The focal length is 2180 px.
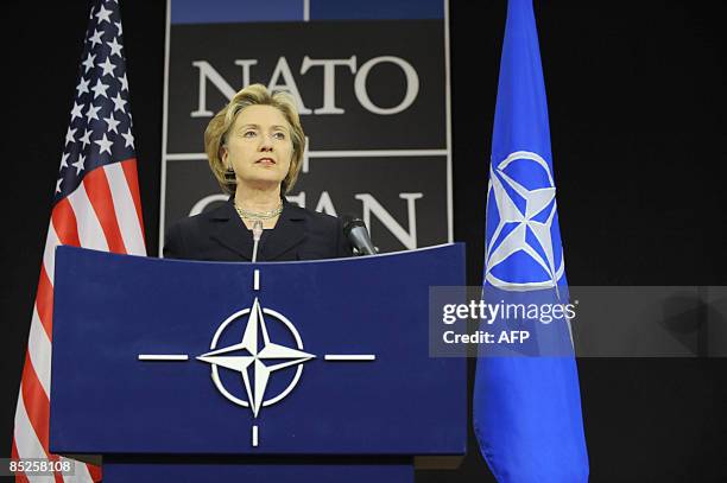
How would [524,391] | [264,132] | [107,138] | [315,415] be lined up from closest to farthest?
1. [315,415]
2. [264,132]
3. [524,391]
4. [107,138]

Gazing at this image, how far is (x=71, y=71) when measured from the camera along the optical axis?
9547 mm

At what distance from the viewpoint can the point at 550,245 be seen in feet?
23.1

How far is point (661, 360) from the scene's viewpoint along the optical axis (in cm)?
866

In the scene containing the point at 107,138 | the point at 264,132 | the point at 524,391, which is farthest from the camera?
the point at 107,138

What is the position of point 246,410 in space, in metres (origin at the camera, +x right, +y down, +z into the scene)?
(-0.20, 0.29, 3.70)

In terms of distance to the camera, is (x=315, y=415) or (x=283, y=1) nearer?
(x=315, y=415)

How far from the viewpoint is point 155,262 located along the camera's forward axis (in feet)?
12.5

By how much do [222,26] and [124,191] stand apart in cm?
139

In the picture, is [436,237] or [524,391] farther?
[436,237]

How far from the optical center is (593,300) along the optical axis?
8727 mm

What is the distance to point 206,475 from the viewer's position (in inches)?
147

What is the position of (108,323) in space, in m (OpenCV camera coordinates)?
(-0.44, 0.14, 3.76)

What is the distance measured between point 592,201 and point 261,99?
13.0 ft

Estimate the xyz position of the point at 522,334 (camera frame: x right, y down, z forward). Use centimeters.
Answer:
(50, 29, 693)

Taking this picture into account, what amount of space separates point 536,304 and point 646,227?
7.05 feet

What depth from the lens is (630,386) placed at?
8680 mm

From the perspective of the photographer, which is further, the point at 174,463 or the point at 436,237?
the point at 436,237

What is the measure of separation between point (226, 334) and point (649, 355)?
509 cm

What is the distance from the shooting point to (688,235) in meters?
8.84

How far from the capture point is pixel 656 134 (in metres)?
9.05

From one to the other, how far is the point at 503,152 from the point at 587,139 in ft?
5.97

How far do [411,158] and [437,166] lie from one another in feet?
0.38
